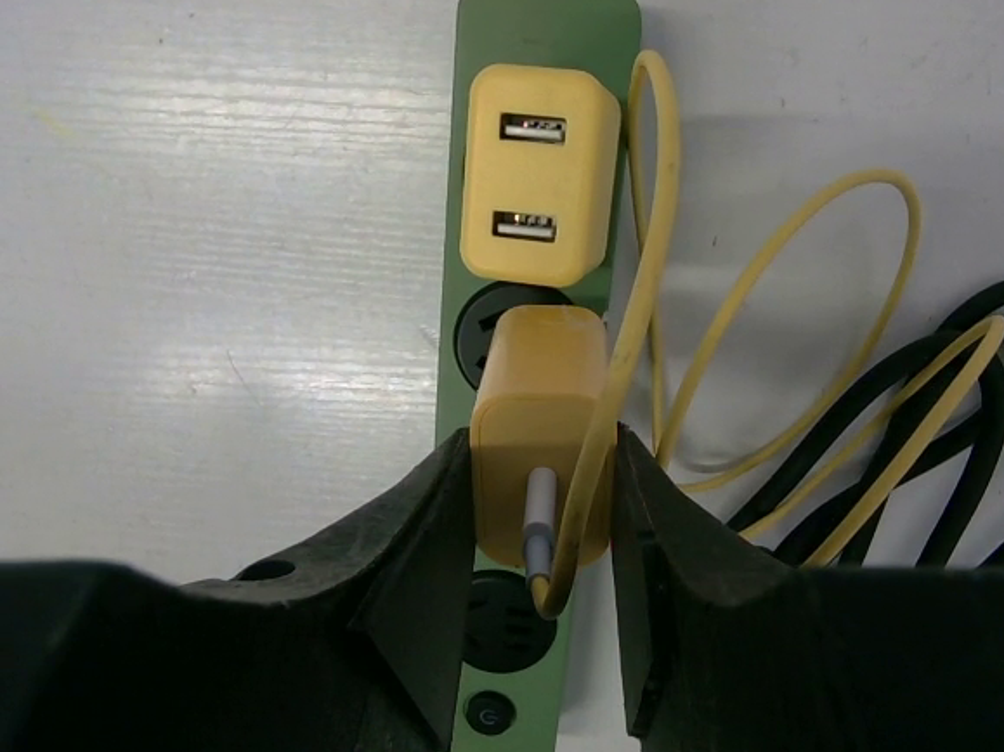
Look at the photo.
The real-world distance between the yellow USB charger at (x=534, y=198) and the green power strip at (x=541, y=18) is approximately 0.062 m.
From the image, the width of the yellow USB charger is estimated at 0.029 m.
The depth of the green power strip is 0.162 m.
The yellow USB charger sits 0.128 m from the camera.
